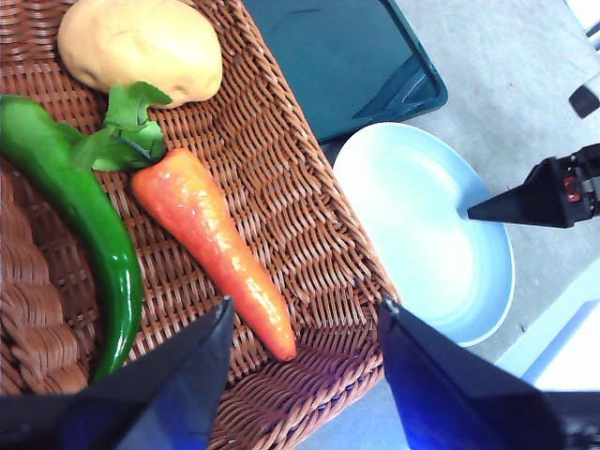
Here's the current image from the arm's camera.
To point the jaws dead-on at the yellow-brown potato at pixel <142, 48>, how much should they move horizontally and vertically in the gripper's own frame? Give it in centimetres. Tell me briefly. -> 9.1 cm to the left and 8.1 cm up, roughly.
How far away does the yellow-brown potato at pixel <142, 48> sit from the point where this was shot? Give it in centimetres. Tell me briefly. -> I'd say 23.6 cm.
wrist camera vertical offset from the gripper axis to the long green pepper at pixel <80, 211>
Give it in centimetres. Tell me briefly. -> Around 0.3 cm up, I think.
Forward distance along the gripper's axis, fingertips to the carrot at pixel <211, 246>? Give it in centimetres. Tell me briefly. -> 10.9 cm along the approach axis.
Could you tell me how far to the left or right the carrot at pixel <211, 246> is from the fingers? Give it in centimetres. Tell me briefly. -> Approximately 5.5 cm to the left.
